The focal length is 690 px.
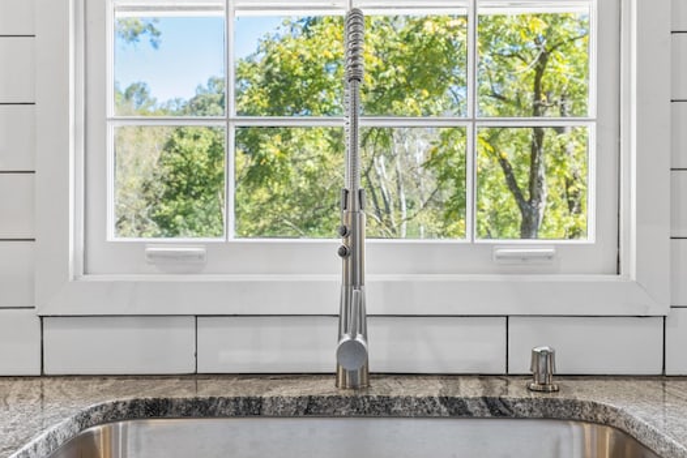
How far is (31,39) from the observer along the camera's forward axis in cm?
124

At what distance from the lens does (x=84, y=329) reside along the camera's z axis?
4.01 feet

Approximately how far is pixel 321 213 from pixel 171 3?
0.48 m

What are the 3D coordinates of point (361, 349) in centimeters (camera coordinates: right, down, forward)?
(3, 19, 107)

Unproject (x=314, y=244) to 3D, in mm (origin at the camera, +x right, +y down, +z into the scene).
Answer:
(-55, 29, 1289)

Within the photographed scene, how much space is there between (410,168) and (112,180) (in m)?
0.57

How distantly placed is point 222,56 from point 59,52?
29cm

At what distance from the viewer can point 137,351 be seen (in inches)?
48.2

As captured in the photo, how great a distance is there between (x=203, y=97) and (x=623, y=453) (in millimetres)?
946

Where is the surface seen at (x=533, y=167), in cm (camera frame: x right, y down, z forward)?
(36, -12, 132)

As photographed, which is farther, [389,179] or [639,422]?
[389,179]

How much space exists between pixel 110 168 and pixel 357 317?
0.56m

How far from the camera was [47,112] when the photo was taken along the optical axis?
1220 millimetres

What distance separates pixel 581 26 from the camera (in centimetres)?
132

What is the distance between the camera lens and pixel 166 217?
132cm

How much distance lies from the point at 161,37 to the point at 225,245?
424 millimetres

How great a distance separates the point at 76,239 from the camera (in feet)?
4.11

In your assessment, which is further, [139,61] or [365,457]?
[139,61]

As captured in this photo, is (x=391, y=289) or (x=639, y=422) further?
(x=391, y=289)

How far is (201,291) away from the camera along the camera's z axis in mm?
1216

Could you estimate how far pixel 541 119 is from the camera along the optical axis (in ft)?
4.25
